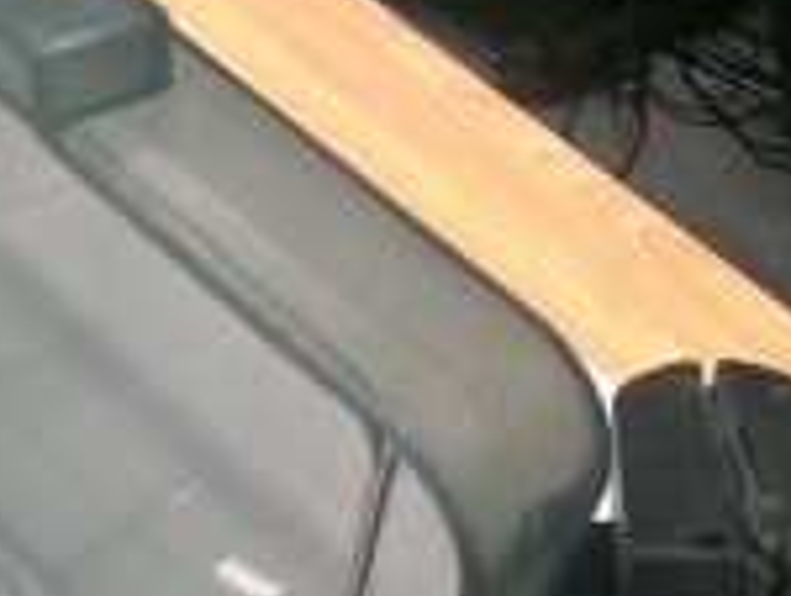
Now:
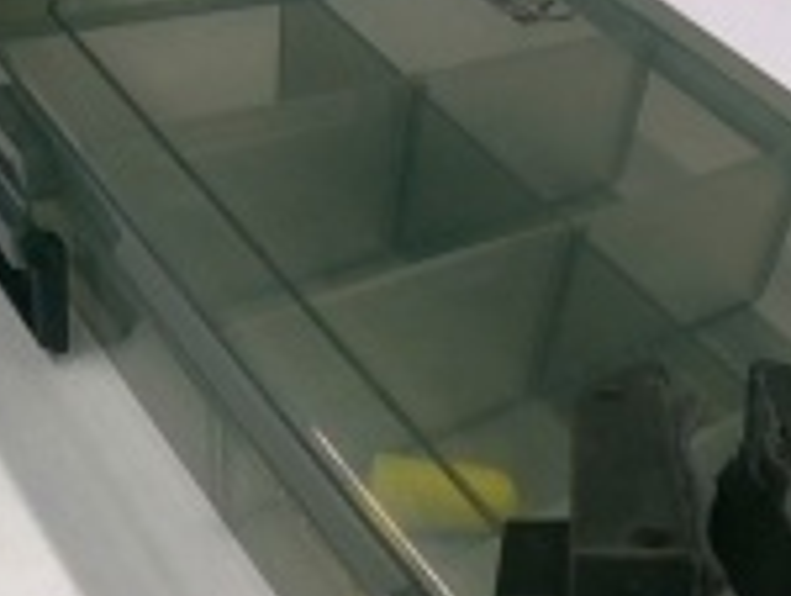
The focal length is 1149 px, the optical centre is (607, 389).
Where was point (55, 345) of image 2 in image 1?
out of view
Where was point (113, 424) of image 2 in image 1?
out of view
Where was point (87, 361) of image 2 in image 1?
out of view
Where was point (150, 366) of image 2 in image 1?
out of view
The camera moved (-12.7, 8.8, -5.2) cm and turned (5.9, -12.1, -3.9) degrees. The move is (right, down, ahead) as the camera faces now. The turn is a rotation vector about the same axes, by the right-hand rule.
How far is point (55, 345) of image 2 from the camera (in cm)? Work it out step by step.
Match in image 1: out of view, so can't triangulate
Depth by eye ≈ 19.7 cm
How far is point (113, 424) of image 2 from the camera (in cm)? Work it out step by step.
Match in image 1: out of view, so can't triangulate
Depth by eye ≈ 19.4 cm
